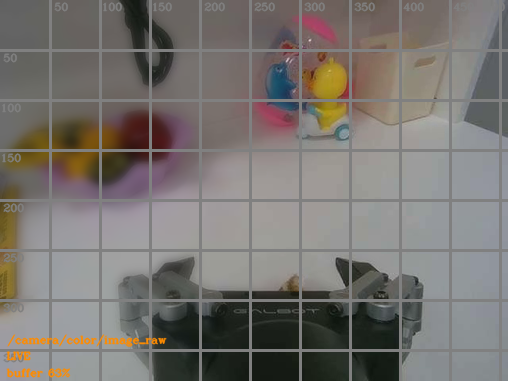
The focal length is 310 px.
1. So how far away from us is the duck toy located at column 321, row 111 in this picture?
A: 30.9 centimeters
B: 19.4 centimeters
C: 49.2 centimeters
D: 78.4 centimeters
C
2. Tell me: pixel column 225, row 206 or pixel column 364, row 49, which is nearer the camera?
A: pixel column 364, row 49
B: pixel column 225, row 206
B
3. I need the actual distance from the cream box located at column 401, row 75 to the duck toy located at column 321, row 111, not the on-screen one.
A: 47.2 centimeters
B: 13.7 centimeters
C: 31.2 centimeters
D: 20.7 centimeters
B
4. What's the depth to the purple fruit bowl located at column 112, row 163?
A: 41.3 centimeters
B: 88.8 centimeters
A
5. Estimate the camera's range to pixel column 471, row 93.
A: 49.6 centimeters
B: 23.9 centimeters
A
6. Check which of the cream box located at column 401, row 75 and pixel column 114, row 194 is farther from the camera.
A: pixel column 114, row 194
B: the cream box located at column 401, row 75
B
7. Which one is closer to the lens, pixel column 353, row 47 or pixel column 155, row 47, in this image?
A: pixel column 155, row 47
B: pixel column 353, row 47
A
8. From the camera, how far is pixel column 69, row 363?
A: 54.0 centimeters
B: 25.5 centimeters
B
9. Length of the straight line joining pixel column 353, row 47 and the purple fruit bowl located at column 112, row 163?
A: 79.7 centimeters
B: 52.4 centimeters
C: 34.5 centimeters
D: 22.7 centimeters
B
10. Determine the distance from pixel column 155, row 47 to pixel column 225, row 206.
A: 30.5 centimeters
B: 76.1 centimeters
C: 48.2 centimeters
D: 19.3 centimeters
A
